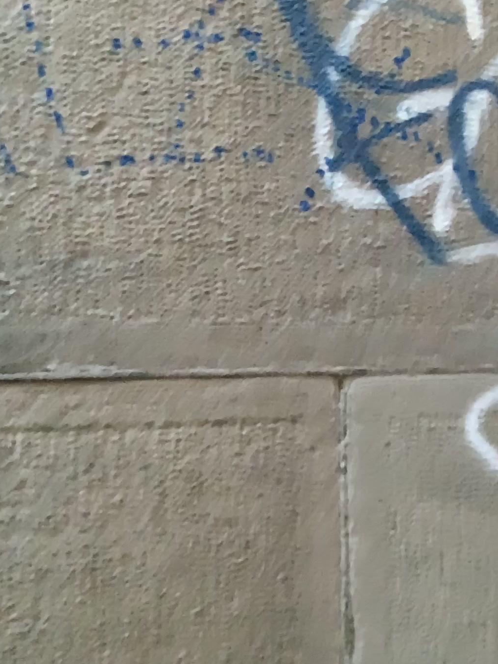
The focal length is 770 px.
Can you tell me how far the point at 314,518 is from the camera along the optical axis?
1.14 m

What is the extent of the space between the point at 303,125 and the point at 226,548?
618 mm

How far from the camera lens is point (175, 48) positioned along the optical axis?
1.08 metres

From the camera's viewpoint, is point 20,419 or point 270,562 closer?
point 20,419

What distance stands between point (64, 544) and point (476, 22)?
985 millimetres

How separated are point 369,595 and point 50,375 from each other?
0.56 m

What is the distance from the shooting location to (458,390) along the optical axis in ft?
3.91

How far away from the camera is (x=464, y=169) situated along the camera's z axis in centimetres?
119

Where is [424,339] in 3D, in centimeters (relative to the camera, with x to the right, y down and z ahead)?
(27, 1, 118)

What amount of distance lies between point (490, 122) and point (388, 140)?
178 millimetres

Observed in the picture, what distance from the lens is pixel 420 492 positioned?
118 cm

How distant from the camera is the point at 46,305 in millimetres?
1048

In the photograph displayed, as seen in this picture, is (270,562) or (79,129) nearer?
(79,129)

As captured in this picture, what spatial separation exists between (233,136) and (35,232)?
0.31m

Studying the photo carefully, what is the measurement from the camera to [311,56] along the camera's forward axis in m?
1.13

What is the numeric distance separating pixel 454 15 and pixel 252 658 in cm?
101

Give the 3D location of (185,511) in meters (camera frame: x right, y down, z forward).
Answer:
(-0.09, 0.25, 1.09)

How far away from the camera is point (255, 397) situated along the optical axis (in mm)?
1116

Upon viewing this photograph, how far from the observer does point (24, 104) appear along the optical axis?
40.8 inches

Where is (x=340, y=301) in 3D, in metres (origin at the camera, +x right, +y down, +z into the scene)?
(0.14, -0.04, 1.15)
